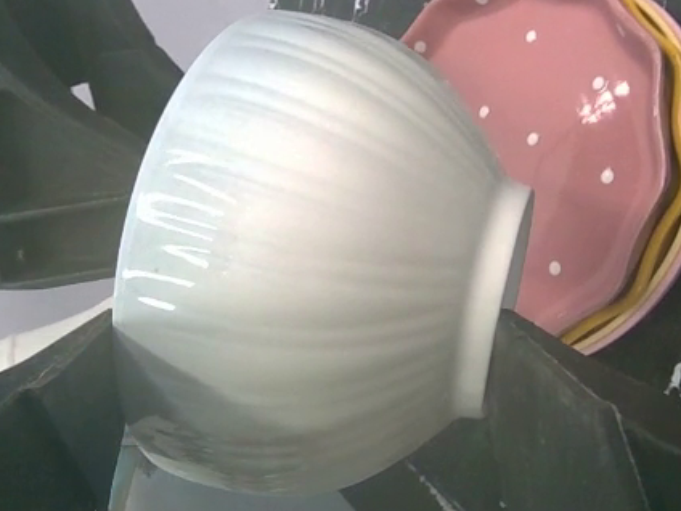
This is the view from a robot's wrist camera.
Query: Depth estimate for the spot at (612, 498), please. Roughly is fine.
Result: The depth is 9 cm.
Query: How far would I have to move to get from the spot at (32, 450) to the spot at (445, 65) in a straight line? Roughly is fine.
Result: About 33 cm apart.
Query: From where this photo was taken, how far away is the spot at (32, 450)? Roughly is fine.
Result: About 9 cm from the camera.
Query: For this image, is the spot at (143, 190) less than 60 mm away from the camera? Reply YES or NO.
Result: NO
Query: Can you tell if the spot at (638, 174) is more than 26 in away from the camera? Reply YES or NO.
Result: NO
